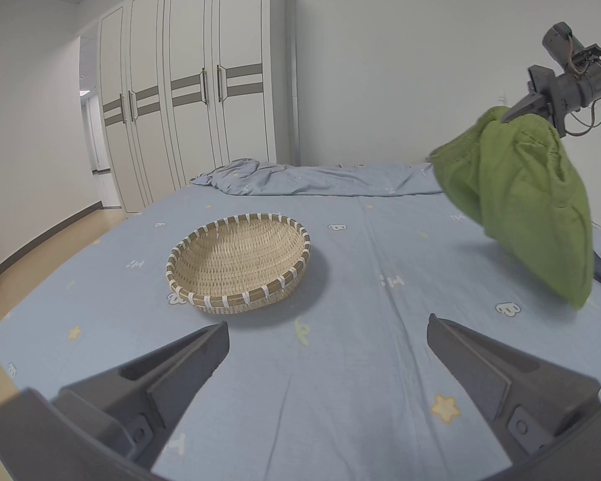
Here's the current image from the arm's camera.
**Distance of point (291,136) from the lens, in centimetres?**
173.4 centimetres.

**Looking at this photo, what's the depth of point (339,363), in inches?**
10.6 inches.

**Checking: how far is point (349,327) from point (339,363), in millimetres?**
63 millimetres.

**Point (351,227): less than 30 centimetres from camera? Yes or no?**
No.

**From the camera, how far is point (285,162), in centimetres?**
162.3 centimetres.

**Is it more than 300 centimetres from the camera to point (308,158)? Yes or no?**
No.

